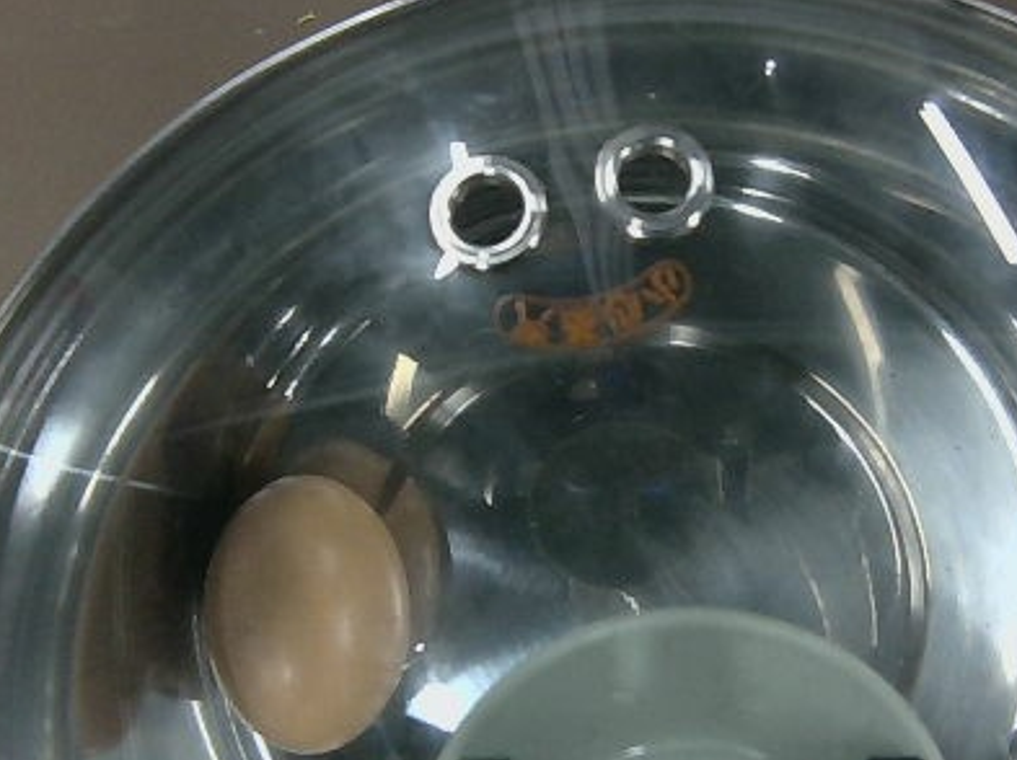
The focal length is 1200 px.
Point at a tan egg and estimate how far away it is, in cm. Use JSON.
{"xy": [309, 588], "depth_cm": 24.5}
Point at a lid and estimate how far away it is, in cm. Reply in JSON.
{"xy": [922, 414], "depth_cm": 27.0}
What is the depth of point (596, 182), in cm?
22.8
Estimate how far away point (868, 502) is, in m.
0.282
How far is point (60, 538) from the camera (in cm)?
19.5
